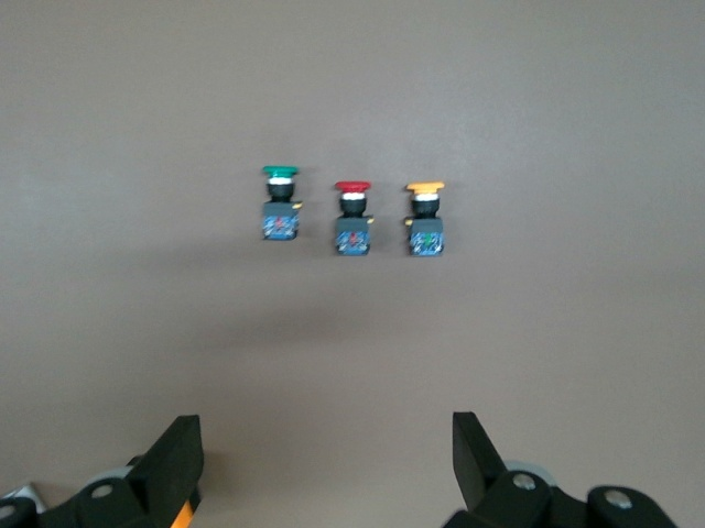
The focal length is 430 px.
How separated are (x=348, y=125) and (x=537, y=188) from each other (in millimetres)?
219

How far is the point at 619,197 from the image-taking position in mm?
470

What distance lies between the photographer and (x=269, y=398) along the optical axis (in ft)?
1.70

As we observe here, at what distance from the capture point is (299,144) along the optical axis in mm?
469

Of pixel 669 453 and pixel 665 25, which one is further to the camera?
pixel 669 453

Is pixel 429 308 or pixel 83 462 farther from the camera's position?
pixel 83 462

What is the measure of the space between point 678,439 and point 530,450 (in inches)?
7.03

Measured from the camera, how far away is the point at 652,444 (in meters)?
0.52

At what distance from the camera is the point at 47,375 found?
520 millimetres

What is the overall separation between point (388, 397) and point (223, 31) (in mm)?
452

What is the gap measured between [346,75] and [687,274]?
0.45m

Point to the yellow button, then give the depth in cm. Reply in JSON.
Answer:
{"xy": [424, 215], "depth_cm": 45.8}

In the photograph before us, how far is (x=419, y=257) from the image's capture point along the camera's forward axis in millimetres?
487

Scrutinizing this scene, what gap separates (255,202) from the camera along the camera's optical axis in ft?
1.57

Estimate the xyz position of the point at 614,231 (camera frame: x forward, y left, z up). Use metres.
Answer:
(0.476, -0.292, 0.039)

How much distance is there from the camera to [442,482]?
532 millimetres

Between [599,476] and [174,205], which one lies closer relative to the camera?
[174,205]

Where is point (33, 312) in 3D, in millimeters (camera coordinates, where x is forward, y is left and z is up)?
(507, 386, -57)
